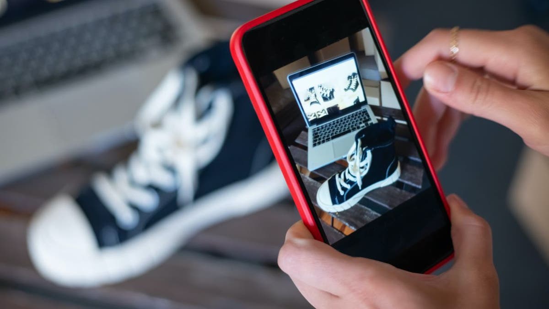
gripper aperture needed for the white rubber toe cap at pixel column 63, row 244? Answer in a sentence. Side to side, the width of the white rubber toe cap at pixel column 63, row 244 is about 0.074 metres.
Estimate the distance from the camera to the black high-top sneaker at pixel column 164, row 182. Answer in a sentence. The camera sees the black high-top sneaker at pixel column 164, row 182 at a depth of 0.492 metres.
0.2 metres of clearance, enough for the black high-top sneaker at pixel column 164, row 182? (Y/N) Y
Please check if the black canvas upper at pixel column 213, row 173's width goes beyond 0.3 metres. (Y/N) N
